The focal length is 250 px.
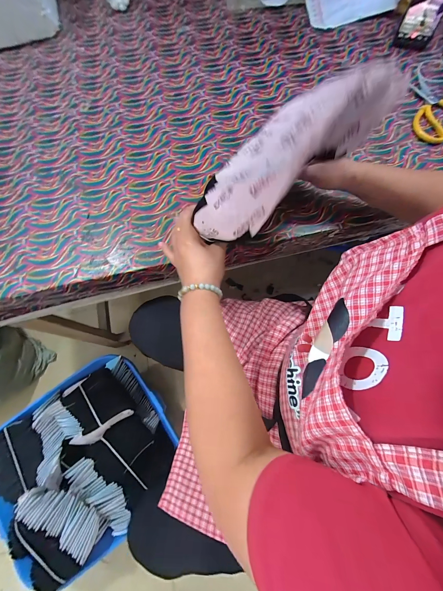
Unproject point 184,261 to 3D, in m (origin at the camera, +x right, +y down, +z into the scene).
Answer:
(-0.050, -0.046, 0.333)

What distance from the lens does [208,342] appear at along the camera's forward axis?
0.931 ft

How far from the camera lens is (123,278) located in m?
0.47

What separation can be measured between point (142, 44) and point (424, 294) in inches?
33.29

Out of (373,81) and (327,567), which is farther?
(373,81)

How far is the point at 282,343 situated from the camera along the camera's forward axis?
1.425 feet

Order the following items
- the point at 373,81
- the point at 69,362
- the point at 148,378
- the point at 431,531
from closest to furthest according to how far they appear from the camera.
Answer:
the point at 431,531 < the point at 373,81 < the point at 148,378 < the point at 69,362

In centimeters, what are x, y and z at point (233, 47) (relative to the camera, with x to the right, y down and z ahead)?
(2.9, -61.2, 60.8)

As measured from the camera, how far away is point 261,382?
1.382 feet

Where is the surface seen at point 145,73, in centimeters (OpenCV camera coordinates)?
(-18.5, -54.1, 60.0)

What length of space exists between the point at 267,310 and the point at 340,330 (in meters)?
0.25

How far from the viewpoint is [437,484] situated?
119 mm

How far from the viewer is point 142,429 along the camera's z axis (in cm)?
83.7

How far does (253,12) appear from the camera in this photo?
63.9 cm

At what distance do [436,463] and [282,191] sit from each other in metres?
0.24

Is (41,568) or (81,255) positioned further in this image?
(41,568)

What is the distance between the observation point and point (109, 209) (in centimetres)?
48.9

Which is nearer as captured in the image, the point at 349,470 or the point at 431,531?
the point at 431,531

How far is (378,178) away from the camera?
1.293 feet

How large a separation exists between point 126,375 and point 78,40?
0.99m

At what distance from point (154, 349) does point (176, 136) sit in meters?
0.46

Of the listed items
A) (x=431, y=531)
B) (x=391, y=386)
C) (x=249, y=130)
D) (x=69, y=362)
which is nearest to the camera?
(x=431, y=531)

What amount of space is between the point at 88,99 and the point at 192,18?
35.6cm
